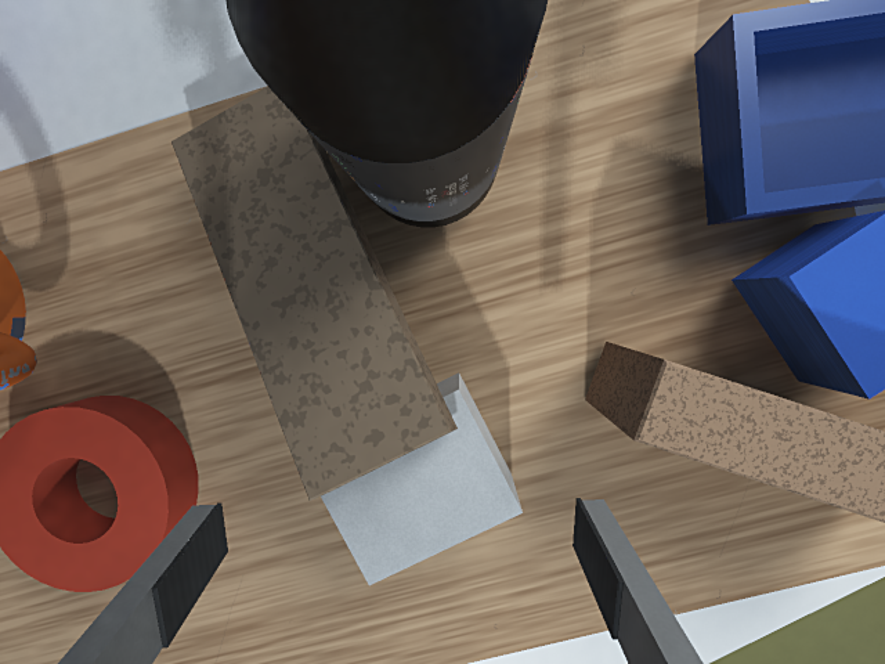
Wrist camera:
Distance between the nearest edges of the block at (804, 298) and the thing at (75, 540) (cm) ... 22 centimeters
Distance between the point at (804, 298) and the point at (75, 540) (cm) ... 26 centimeters
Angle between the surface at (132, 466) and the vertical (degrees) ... 90°
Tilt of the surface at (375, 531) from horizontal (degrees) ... 0°
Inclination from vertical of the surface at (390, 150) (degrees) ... 0°
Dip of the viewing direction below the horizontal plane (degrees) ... 85°
